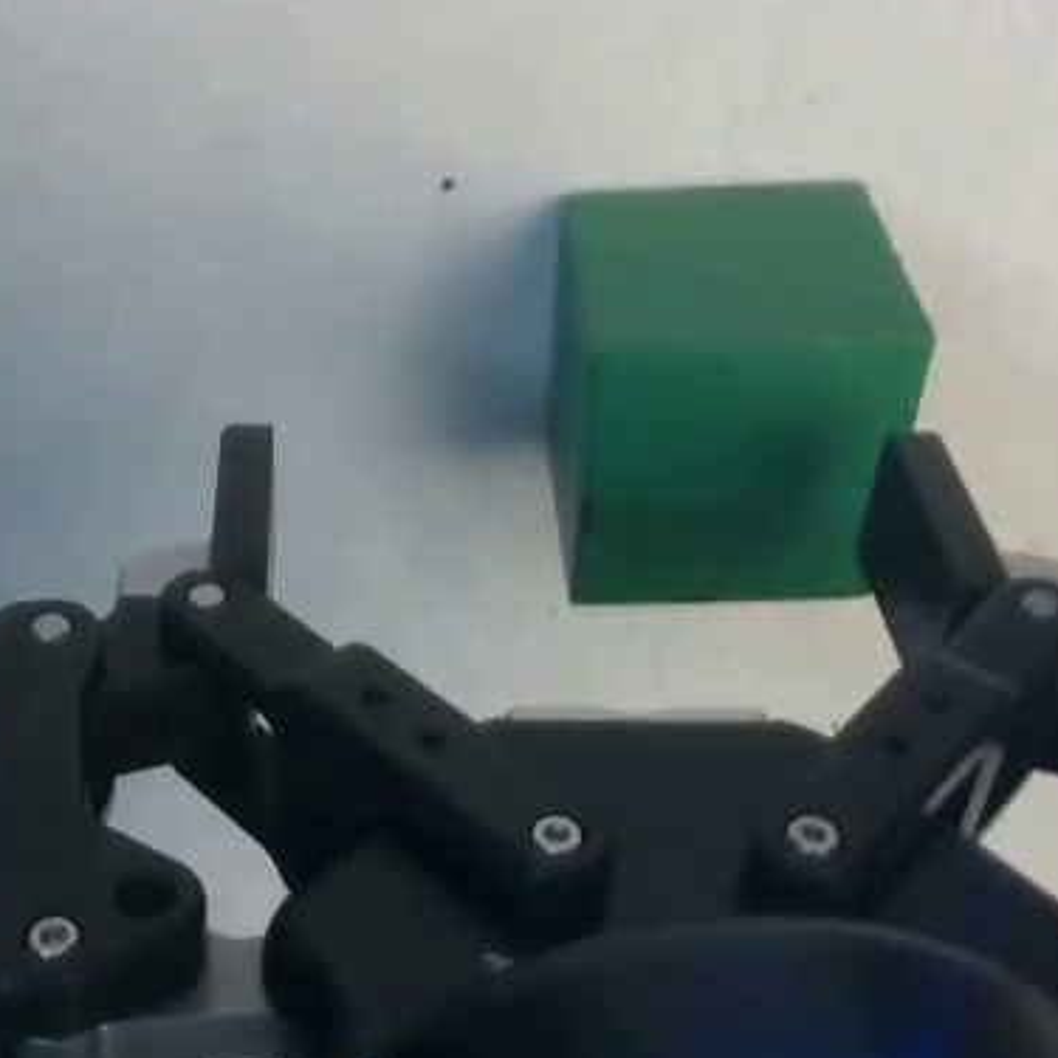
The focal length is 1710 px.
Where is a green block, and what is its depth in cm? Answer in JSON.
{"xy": [743, 342], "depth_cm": 24.8}
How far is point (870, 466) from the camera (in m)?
0.261
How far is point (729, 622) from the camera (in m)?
0.346
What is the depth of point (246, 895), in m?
0.401
